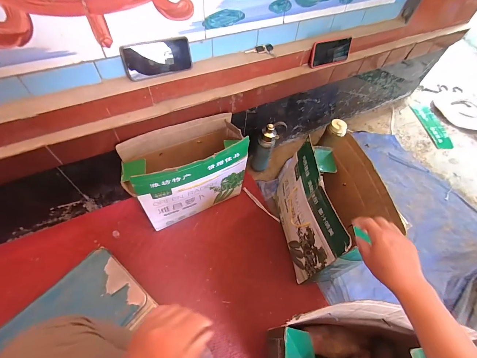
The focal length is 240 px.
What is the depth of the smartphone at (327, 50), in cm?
79.0
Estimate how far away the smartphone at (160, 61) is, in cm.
58.9
